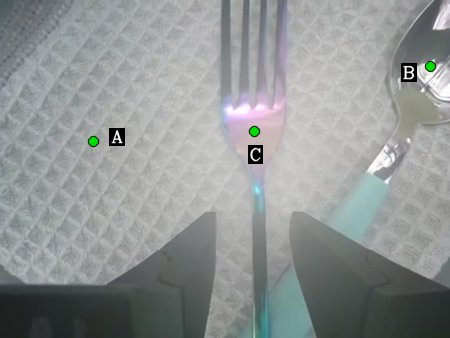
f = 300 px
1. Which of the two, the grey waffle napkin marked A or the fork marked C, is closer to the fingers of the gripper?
The fork
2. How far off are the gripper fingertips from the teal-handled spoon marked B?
8.6 centimetres
